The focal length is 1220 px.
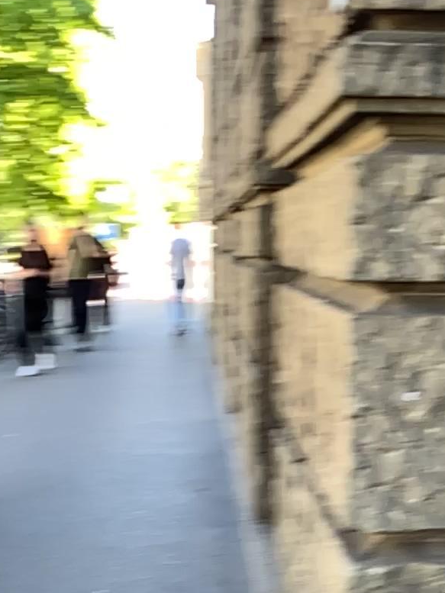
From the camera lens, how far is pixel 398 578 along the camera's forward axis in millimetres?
2434

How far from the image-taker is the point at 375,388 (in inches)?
94.7

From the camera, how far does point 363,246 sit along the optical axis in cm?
238

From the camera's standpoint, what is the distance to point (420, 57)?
2.37 metres

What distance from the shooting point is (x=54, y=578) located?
16.1 feet

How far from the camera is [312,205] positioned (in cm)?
246
